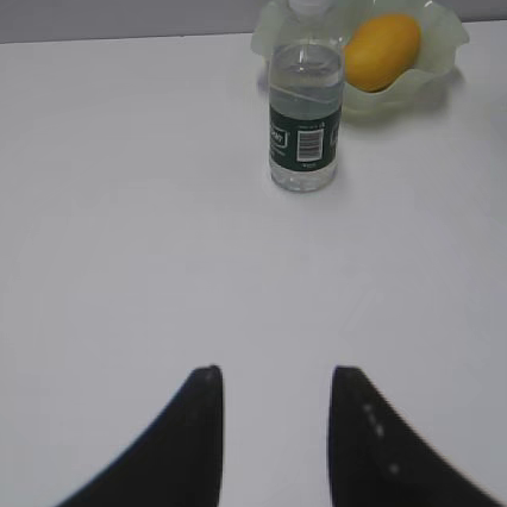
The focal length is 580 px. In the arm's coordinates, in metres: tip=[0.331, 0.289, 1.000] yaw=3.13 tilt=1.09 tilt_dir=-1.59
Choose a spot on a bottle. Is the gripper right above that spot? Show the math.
Bottle: pixel (307, 56)
Going straight down, the gripper lands: below the image
Gap right in the image ≈ 0.029 m
Gap up in the image ≈ 0.328 m
Image right, in the arm's axes = (cos(yaw), sin(yaw)) = (cos(3.13), sin(3.13)) = (-1.000, 0.012)
Image up, in the arm's axes = (-sin(yaw), cos(yaw)) = (-0.012, -1.000)
Move = gap right * image right + gap up * image up = 0.029 * (-1.000, 0.012) + 0.328 * (-0.012, -1.000) = (-0.033, -0.328) m
Goal = tip + move = (0.331, 0.289) + (-0.033, -0.328) = (0.298, -0.039) m
Distance to move = sqrt((-0.033)^2 + (-0.328)^2) = 0.330 m
Lined up (within 0.02 m)? 0.330 >= 0.02, so no
